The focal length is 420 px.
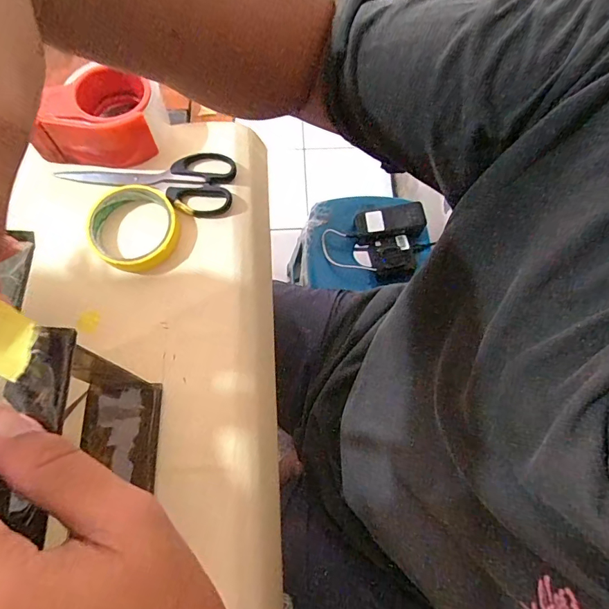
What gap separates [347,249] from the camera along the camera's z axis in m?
0.800

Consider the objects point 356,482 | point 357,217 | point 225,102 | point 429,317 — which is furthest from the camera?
point 357,217

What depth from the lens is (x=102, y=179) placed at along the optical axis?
0.454m

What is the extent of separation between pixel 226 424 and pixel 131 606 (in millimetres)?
268

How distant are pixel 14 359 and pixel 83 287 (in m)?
0.309

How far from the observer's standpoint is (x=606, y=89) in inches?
7.34

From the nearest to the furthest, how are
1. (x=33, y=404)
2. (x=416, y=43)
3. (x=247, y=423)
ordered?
(x=33, y=404) → (x=416, y=43) → (x=247, y=423)

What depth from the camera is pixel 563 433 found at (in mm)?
206

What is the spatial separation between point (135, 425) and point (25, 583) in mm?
279

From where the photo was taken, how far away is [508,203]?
242 millimetres

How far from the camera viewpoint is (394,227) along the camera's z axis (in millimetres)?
784

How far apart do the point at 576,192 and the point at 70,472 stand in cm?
25.1

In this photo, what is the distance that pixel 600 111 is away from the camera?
192 millimetres

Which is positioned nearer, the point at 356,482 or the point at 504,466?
the point at 504,466

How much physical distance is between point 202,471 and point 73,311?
0.202 meters

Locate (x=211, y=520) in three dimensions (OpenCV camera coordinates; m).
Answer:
(-0.081, 0.188, 0.364)

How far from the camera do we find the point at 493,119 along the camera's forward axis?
0.231 metres

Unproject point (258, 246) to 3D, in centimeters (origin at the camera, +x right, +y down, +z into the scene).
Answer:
(-5.1, -6.4, 46.2)

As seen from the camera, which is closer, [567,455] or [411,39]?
[567,455]

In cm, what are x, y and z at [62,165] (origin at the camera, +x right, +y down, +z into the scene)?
(-26.9, -15.5, 46.2)

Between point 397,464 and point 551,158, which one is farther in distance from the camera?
point 397,464

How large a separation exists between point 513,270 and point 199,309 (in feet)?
0.925

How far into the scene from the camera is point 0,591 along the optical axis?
0.350 feet
